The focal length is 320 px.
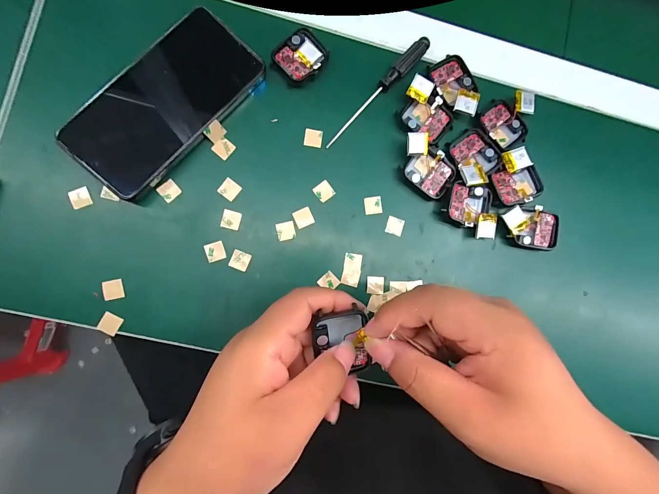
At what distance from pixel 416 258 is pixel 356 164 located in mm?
101

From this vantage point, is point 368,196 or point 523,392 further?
point 368,196

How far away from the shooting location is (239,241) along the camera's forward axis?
0.891 ft

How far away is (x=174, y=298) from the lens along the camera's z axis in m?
0.265

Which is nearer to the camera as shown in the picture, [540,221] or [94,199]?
[94,199]

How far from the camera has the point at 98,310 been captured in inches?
10.04

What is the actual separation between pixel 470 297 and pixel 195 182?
230mm

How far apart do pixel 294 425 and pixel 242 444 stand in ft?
0.085

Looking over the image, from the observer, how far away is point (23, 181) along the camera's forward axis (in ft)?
0.840

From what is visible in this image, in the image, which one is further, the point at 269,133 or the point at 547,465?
the point at 269,133

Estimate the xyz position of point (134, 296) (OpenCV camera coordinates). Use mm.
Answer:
(-161, 40, 262)

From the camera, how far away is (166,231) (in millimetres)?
267

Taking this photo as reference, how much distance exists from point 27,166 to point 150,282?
13.6cm

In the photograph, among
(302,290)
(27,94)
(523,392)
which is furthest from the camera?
(27,94)

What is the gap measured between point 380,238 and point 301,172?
0.092 meters

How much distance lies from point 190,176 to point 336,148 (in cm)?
12.9

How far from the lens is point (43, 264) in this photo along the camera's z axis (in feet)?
0.841

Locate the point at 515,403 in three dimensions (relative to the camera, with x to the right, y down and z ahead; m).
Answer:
(0.091, 0.076, 0.155)

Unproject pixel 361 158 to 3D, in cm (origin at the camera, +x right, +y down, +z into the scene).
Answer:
(2.9, -8.0, 28.5)

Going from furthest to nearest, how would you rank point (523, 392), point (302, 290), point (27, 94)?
1. point (27, 94)
2. point (302, 290)
3. point (523, 392)

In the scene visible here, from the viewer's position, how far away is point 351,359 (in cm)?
19.8

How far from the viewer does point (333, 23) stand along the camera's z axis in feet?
0.952

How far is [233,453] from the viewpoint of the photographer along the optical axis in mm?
153
